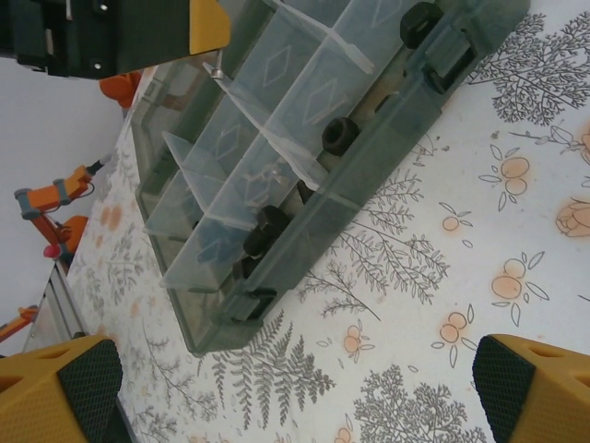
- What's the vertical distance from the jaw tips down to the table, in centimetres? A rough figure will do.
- Around 13 centimeters.
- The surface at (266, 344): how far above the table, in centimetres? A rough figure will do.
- Around 0 centimeters.
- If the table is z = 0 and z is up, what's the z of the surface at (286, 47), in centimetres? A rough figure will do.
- Around 4 centimeters.
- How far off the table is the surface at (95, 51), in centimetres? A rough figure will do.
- Around 16 centimeters.
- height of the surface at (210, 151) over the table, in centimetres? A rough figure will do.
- Around 4 centimeters.
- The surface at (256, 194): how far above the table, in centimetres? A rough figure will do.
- Around 3 centimeters.
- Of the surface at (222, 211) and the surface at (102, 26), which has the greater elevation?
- The surface at (102, 26).
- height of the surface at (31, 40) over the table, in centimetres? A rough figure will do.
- Around 18 centimeters.
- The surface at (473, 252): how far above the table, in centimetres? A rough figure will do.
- Around 0 centimeters.
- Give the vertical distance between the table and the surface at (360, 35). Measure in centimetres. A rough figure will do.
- Around 4 centimeters.
